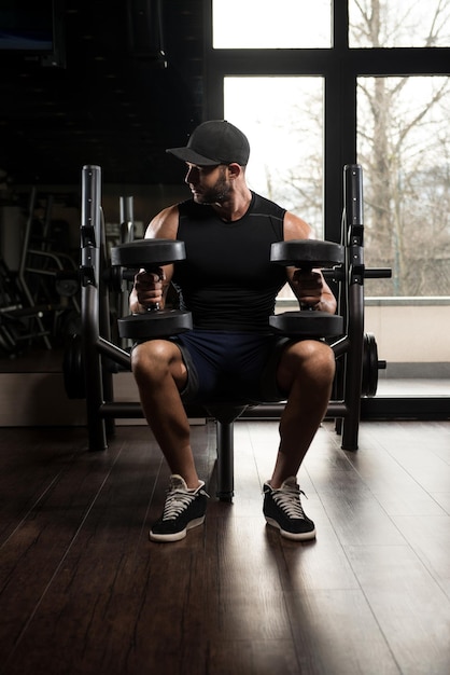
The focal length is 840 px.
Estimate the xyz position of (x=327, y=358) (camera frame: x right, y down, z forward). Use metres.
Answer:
(0.27, 0.06, 2.21)

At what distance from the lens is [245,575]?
1.92m

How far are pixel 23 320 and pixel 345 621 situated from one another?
303 centimetres

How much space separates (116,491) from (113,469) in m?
0.30

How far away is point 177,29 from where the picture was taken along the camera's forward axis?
13.1 ft

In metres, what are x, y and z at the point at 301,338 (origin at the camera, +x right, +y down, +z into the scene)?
(0.21, 0.00, 2.24)

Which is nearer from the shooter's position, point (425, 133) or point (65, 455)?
point (65, 455)

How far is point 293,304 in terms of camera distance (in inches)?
167

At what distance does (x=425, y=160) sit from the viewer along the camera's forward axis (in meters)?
4.04

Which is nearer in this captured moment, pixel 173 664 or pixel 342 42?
pixel 173 664

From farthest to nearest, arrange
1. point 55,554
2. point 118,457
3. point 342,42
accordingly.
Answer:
point 342,42 → point 118,457 → point 55,554

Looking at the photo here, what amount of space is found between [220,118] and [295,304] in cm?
99

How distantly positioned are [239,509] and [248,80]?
2331 millimetres

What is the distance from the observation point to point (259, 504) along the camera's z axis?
8.38 ft

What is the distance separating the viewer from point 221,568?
1971 mm

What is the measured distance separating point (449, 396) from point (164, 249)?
7.80 ft

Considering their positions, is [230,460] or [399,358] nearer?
[230,460]

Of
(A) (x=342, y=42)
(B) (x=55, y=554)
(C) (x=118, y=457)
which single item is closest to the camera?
(B) (x=55, y=554)

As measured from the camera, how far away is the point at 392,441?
11.6ft

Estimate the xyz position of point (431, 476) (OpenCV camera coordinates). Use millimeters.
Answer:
(713, 478, 2896)

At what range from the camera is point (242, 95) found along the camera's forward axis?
4.04 metres

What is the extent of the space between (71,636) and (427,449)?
6.90 feet

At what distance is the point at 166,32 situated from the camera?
13.2 ft
